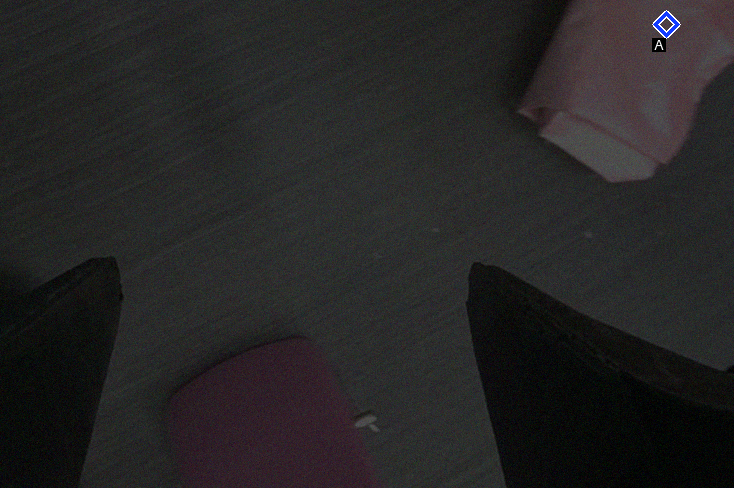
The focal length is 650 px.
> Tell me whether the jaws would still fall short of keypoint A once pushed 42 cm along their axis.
no
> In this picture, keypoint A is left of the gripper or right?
right
